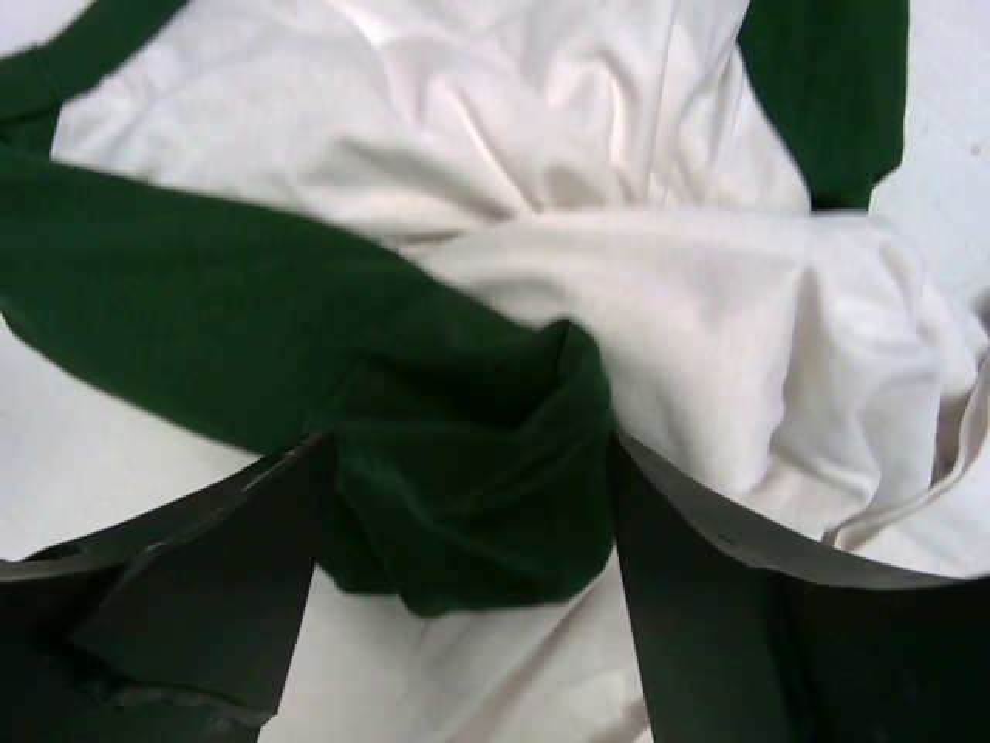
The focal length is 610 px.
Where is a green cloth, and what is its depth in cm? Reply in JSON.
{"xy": [826, 61], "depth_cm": 20.8}
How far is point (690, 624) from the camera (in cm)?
8.8
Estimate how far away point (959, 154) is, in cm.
22.0
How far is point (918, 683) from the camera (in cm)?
4.6
